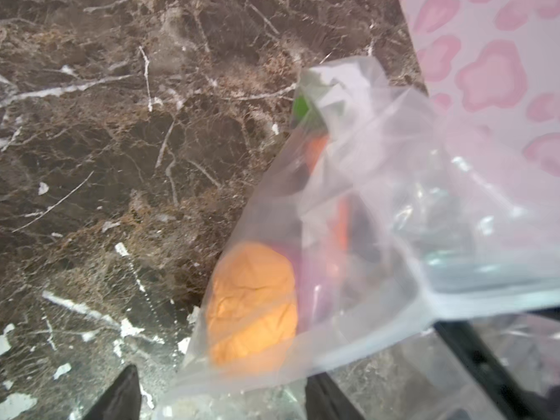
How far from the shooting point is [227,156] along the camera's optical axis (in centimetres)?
26.6

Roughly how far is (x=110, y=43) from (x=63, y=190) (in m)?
0.124

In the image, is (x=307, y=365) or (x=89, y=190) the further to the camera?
(x=89, y=190)

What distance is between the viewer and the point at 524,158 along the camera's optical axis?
1.622 feet

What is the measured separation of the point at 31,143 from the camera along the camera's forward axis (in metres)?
0.173

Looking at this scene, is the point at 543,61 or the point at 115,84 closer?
the point at 115,84

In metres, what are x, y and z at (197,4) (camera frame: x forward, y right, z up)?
(0.272, -0.083, 0.189)

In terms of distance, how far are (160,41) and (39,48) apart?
0.318 ft

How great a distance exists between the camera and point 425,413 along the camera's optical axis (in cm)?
36.7

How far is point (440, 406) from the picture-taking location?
384mm

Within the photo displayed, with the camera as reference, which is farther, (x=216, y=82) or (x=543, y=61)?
(x=543, y=61)

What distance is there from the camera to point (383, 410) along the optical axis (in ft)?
1.082

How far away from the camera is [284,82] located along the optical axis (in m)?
0.321

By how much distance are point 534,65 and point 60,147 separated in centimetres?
58.2

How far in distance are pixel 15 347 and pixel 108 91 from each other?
0.618 feet

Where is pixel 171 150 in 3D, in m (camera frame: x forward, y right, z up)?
(0.234, -0.096, 0.049)

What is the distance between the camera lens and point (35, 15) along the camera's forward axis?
187 mm
